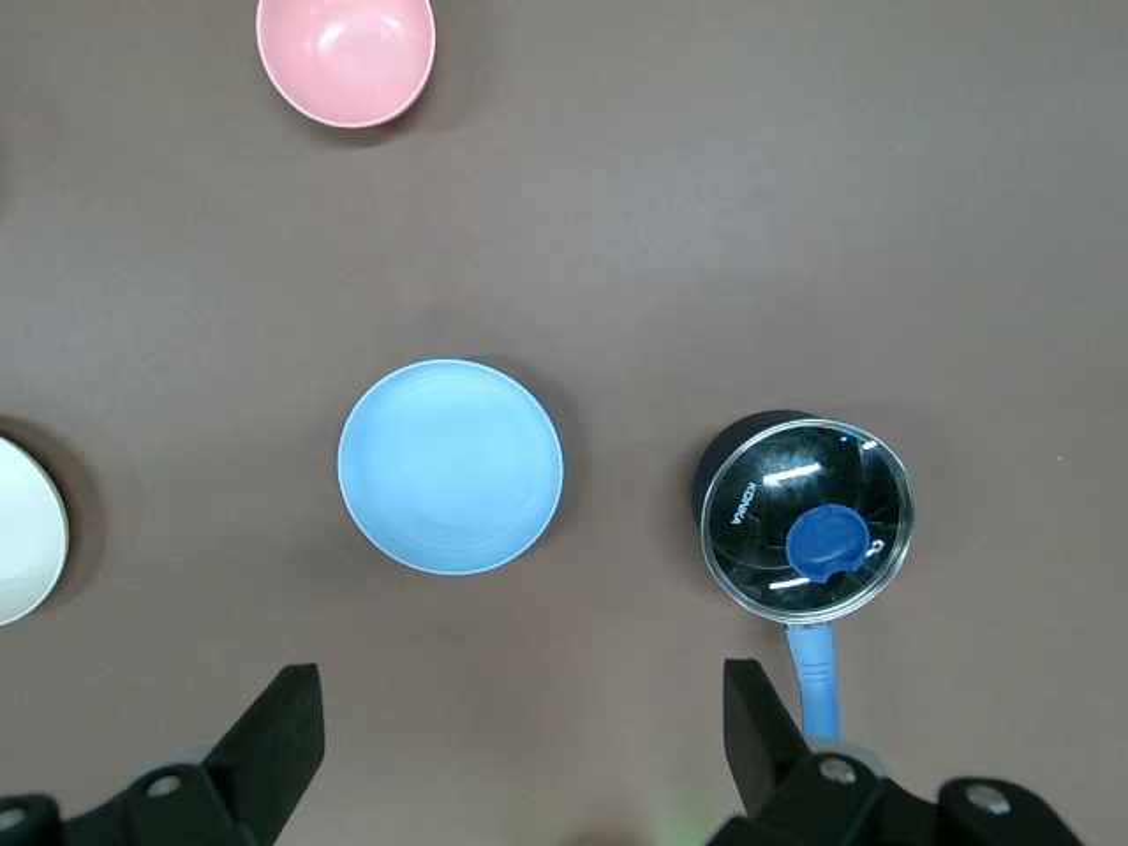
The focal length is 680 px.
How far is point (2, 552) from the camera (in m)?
0.623
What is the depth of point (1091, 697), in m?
0.646
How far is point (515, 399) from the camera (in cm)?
60.7
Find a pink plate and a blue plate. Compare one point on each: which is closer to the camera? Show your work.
Pink plate: pixel (346, 60), depth ≈ 54.2 cm
Blue plate: pixel (448, 457), depth ≈ 62.1 cm
Depths: 54.2 < 62.1
Closer: pink plate
